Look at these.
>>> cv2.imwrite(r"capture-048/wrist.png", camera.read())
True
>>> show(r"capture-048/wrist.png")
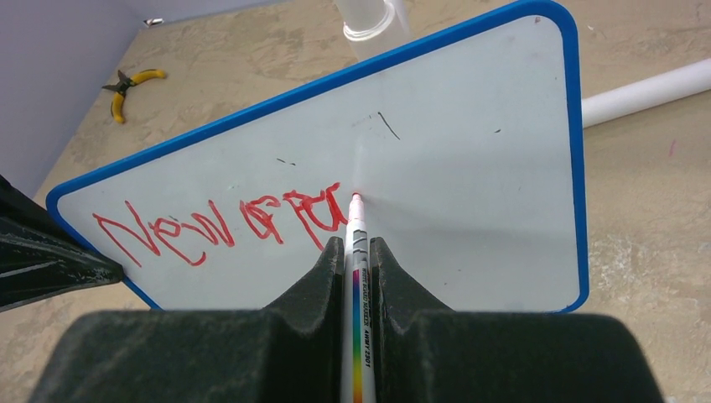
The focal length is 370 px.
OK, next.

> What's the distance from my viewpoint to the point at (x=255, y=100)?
By my estimate, the point at (x=255, y=100) is 517 mm from the camera.
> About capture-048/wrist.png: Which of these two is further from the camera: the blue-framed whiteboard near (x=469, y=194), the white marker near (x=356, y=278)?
Of the blue-framed whiteboard near (x=469, y=194) and the white marker near (x=356, y=278), the one farther from the camera is the blue-framed whiteboard.
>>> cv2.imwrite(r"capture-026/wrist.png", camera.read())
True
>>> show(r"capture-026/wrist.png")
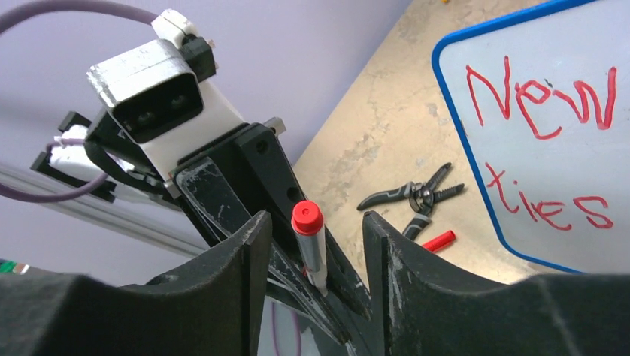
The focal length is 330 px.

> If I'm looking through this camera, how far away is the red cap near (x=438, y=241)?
The distance between the lens and the red cap near (x=438, y=241) is 374 mm.
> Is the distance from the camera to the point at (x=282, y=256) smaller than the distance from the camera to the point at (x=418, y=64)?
yes
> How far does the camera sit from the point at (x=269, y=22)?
The point at (x=269, y=22) is at a depth of 666 mm.
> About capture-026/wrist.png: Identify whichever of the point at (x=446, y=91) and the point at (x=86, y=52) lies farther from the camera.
Between the point at (x=446, y=91) and the point at (x=86, y=52), the more distant from the lens is the point at (x=86, y=52).
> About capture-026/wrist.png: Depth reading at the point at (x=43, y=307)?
The image puts the point at (x=43, y=307) at a depth of 33 mm.
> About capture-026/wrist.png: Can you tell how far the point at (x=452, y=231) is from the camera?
The camera's distance to the point at (x=452, y=231) comes out to 371 mm.
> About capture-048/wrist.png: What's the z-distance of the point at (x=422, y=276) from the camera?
The camera is separated from the point at (x=422, y=276) by 237 mm.
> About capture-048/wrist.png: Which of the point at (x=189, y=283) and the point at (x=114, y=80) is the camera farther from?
In terms of distance to the camera, between the point at (x=189, y=283) and the point at (x=114, y=80) the larger belongs to the point at (x=114, y=80).
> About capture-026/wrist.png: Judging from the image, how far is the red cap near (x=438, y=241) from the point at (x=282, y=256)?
As the crow flies, the red cap near (x=438, y=241) to the point at (x=282, y=256) is 258 mm.
